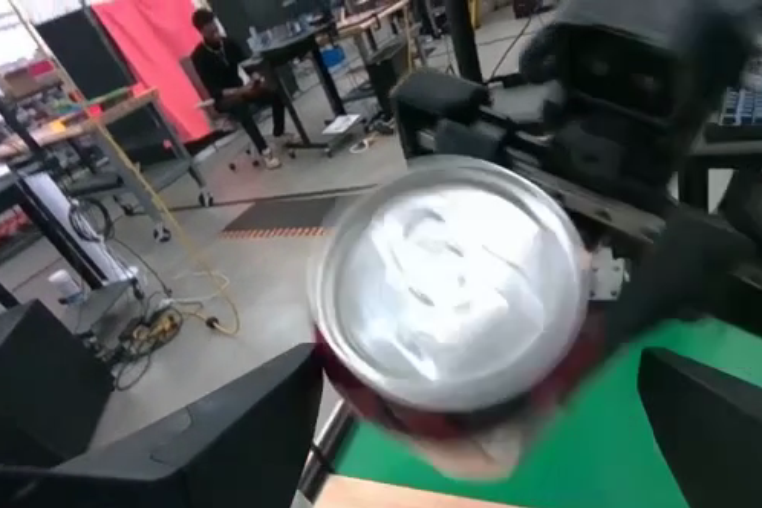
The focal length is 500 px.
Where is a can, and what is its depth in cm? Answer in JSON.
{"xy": [449, 289], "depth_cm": 10.4}
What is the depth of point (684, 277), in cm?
16.9
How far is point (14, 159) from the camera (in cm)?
277.5
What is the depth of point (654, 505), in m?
0.46
